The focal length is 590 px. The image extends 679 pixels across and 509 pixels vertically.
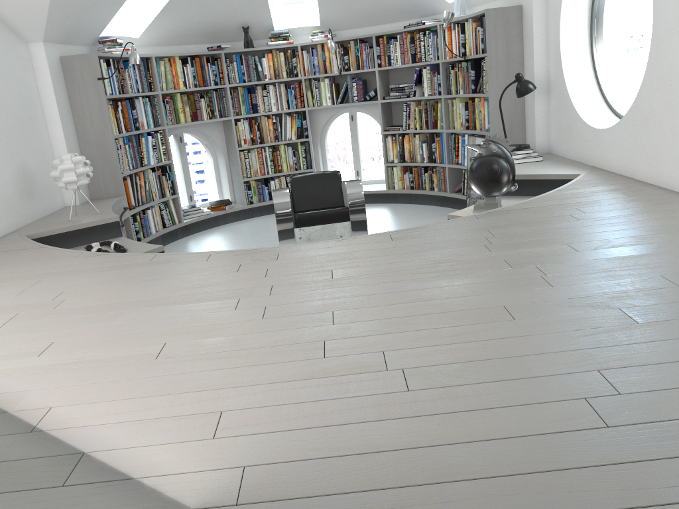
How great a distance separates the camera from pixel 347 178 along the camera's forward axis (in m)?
31.4

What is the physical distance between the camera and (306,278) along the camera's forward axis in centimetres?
269

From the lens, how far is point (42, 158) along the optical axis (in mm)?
5211

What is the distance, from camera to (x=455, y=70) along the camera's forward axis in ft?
20.8

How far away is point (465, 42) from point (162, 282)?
14.7 ft

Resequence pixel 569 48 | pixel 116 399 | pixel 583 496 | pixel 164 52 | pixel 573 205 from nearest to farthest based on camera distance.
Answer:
1. pixel 583 496
2. pixel 116 399
3. pixel 573 205
4. pixel 569 48
5. pixel 164 52

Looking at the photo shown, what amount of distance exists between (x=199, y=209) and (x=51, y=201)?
6.69 ft

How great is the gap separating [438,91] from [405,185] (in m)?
1.24

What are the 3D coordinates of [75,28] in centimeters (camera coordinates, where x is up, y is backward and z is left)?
(193, -545, 245)

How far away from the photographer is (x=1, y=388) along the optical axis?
193cm

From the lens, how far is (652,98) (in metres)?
3.69

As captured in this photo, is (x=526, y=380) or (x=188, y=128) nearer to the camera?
(x=526, y=380)

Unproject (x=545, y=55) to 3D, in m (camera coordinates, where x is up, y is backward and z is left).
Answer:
(1.64, -5.31, -1.86)

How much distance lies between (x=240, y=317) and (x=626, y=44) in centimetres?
2869

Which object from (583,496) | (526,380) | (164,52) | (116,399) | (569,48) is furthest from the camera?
(164,52)

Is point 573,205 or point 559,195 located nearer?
point 573,205

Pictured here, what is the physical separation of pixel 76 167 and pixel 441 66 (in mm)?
3882

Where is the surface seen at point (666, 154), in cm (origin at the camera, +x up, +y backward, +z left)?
(51, -361, -200)

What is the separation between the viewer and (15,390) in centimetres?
190

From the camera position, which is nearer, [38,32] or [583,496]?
[583,496]

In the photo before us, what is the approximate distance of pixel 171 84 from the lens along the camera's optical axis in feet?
21.7

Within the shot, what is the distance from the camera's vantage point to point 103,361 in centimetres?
205

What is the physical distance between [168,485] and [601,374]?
3.82 ft
